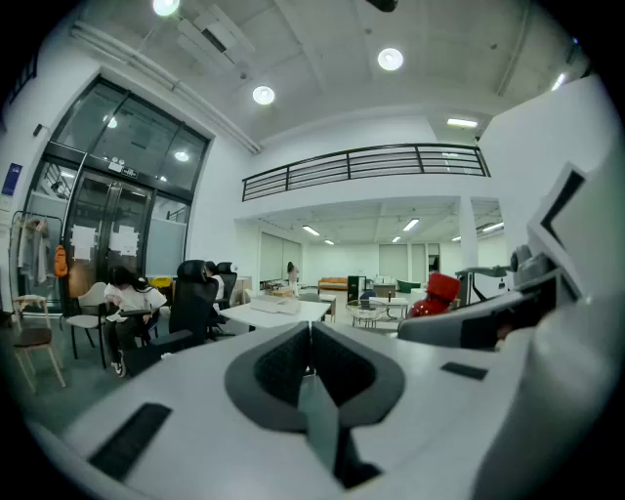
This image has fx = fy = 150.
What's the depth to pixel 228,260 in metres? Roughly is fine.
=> 3.5 metres
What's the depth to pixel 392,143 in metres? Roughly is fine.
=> 2.6 metres
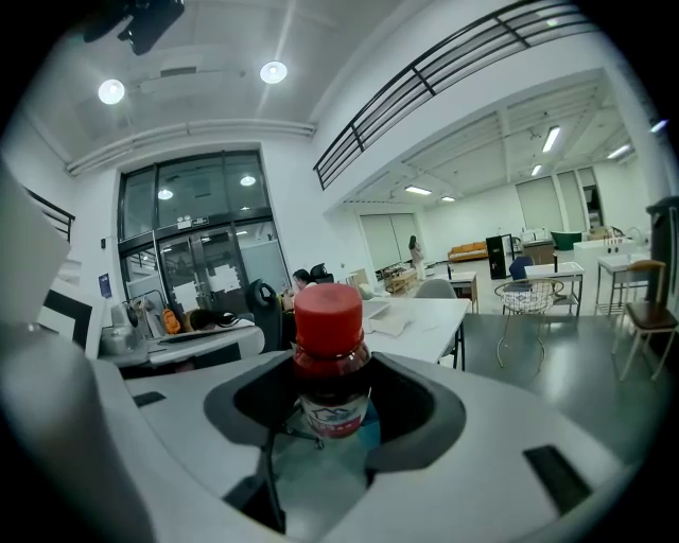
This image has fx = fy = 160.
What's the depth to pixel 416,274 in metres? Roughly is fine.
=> 4.6 metres
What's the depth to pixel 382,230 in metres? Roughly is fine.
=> 5.0 metres
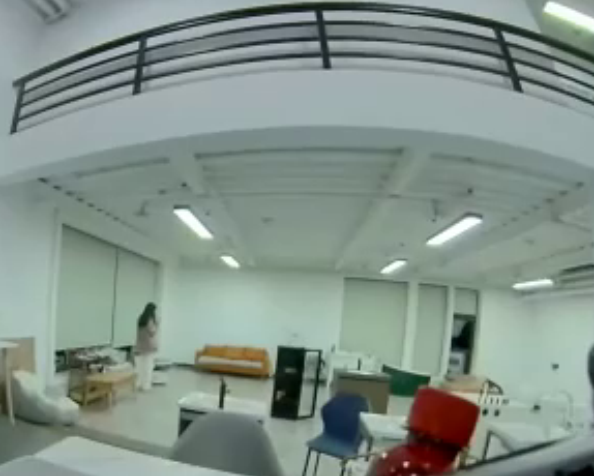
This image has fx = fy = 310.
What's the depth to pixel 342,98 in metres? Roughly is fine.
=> 2.2 metres
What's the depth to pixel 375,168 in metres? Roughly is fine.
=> 3.2 metres
